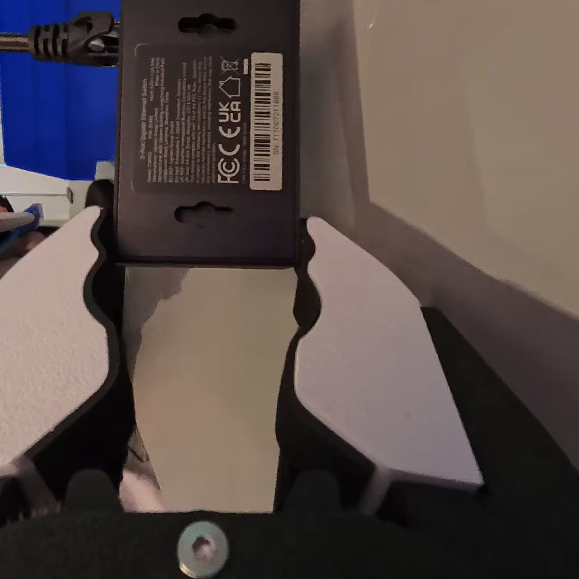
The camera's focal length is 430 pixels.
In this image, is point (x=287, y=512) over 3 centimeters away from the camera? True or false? True.
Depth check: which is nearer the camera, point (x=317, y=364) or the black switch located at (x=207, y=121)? point (x=317, y=364)
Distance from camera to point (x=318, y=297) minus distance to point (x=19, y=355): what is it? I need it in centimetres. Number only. 2.6
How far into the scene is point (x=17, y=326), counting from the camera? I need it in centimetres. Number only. 7.5
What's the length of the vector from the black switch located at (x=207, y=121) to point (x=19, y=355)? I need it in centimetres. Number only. 8.0
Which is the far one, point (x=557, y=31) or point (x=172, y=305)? point (x=172, y=305)
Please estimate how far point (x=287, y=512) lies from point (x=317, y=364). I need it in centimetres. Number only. 2.9
